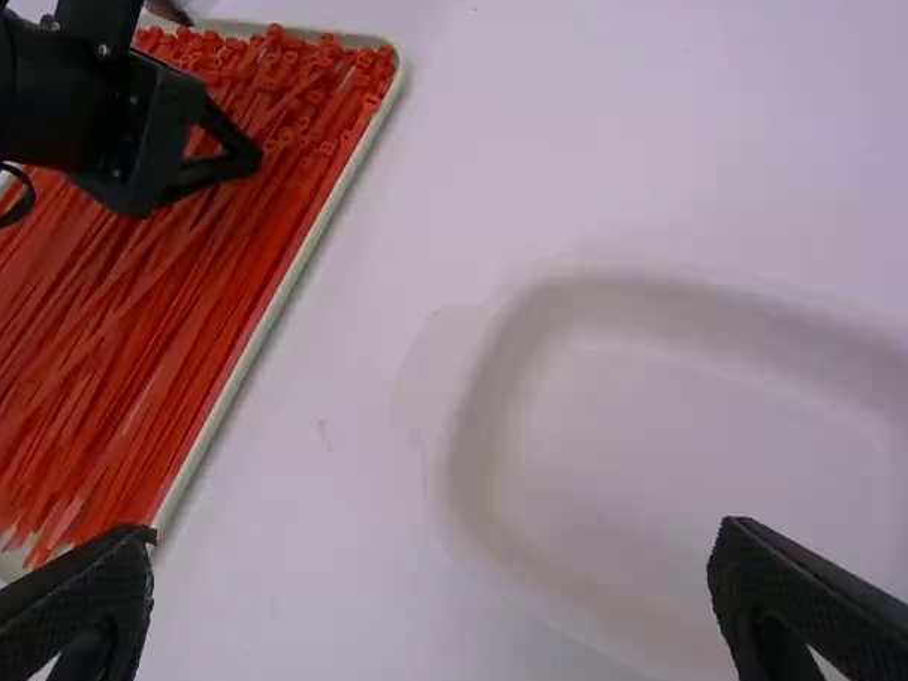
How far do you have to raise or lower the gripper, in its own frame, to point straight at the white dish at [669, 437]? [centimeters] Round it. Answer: 7 down
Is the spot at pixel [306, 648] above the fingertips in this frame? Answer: no
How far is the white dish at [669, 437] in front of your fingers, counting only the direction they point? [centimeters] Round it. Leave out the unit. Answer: 14
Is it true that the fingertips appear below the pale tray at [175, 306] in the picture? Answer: yes
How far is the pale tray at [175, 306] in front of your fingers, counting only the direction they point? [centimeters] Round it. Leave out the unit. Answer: 23
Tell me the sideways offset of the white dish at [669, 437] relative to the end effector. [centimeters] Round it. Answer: 10 right
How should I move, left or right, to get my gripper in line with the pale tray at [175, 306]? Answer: left
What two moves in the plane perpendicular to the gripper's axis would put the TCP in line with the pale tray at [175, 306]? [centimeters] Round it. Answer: 15 left / 5 down
